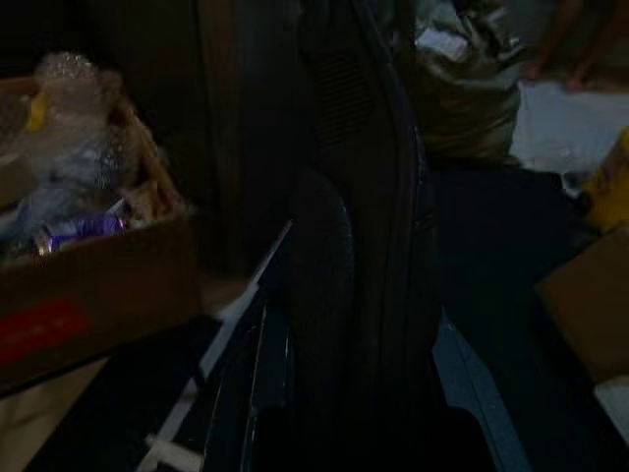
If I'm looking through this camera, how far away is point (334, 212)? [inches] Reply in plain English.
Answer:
Point (334, 212) has a depth from the camera of 3.0 in.
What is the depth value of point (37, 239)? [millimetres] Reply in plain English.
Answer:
Point (37, 239) appears at a camera distance of 356 mm.
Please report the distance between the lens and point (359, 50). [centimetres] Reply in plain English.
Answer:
From where the picture was taken, point (359, 50) is about 8.4 cm away.
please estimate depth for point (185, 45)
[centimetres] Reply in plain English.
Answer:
In this image, the depth of point (185, 45) is roughly 59.6 cm.
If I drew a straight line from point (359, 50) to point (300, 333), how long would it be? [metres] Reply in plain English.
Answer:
The distance of point (359, 50) from point (300, 333) is about 0.059 m.
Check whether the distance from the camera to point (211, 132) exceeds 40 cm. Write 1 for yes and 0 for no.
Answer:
1
